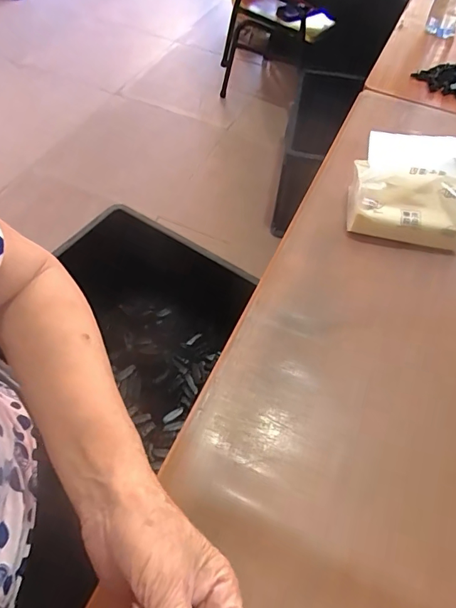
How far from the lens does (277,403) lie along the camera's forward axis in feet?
1.376

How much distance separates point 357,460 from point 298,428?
0.058m

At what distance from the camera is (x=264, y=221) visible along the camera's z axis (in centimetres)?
142.1

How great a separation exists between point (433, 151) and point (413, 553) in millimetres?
416

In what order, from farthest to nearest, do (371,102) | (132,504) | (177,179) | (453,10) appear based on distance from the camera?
(177,179) → (453,10) → (371,102) → (132,504)

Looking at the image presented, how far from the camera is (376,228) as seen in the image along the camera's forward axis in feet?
1.727

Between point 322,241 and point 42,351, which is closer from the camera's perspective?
point 42,351

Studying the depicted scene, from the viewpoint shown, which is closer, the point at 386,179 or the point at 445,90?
the point at 386,179

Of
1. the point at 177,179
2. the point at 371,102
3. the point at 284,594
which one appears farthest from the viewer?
the point at 177,179

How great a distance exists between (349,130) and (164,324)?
64.7 cm

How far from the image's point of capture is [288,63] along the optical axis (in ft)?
6.327

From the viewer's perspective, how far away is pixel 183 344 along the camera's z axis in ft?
3.511

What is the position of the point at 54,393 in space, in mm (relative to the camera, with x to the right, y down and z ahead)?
(-128, 65, 329)

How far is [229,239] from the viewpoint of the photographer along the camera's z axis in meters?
1.400

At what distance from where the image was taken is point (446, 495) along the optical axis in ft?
1.266

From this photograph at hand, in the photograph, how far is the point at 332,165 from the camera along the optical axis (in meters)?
0.636

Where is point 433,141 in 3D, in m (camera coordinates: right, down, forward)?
(0.250, -0.199, 0.526)

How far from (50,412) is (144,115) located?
5.427 ft

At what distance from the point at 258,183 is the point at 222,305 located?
643 millimetres

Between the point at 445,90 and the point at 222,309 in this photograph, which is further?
the point at 222,309

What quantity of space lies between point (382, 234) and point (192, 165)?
4.172 ft

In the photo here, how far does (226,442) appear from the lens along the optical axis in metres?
0.396

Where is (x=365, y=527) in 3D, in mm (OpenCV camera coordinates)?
(112, 180, 366)
